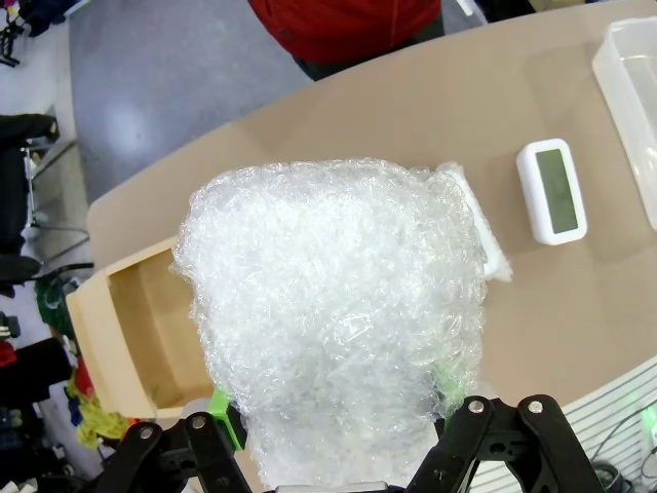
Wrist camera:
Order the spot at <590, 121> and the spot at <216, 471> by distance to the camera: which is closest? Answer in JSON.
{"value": "spot at <216, 471>"}

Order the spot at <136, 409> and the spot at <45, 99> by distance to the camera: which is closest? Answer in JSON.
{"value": "spot at <136, 409>"}

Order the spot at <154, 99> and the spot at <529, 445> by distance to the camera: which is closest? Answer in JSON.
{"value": "spot at <529, 445>"}

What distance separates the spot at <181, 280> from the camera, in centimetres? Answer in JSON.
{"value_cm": 56.3}

